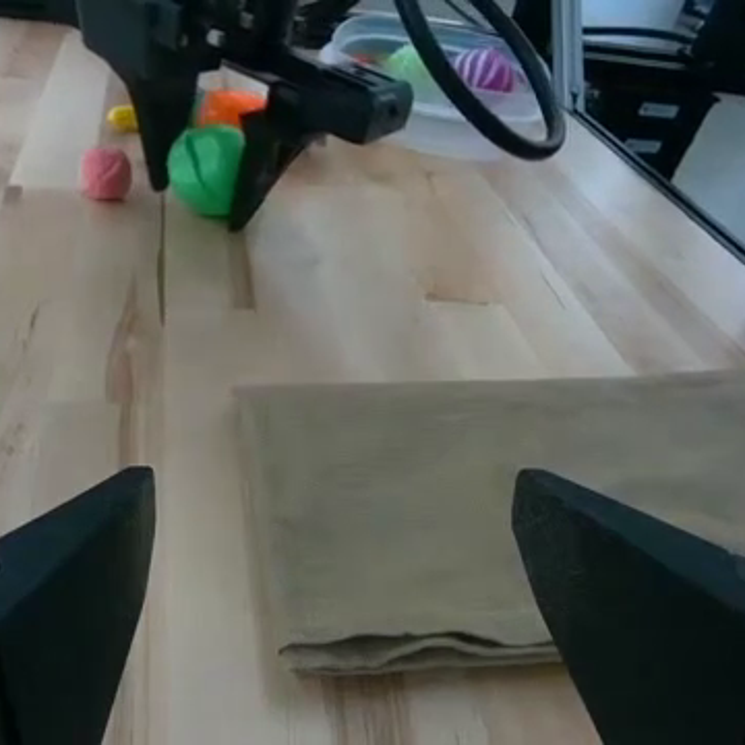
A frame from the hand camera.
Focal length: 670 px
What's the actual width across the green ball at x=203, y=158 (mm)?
Approx. 37 millimetres.
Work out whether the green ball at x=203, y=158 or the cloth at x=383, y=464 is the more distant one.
The green ball.
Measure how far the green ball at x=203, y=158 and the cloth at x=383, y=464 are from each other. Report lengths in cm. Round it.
Approx. 19 centimetres.
